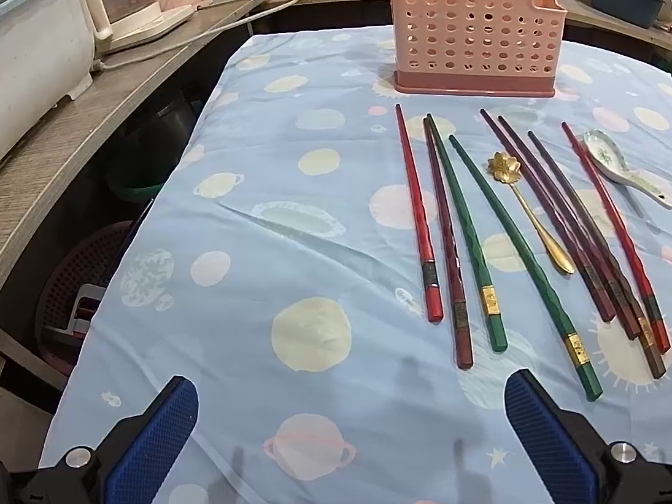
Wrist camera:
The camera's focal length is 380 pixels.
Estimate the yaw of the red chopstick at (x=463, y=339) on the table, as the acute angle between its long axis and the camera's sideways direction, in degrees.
86°.
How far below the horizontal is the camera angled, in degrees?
50°.
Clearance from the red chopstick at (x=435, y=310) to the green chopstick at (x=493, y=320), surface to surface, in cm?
1.9 cm.
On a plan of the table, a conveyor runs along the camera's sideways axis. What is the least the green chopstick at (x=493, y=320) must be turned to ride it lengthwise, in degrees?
89°.
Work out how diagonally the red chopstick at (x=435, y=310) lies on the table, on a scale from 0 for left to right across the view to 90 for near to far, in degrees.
89°.
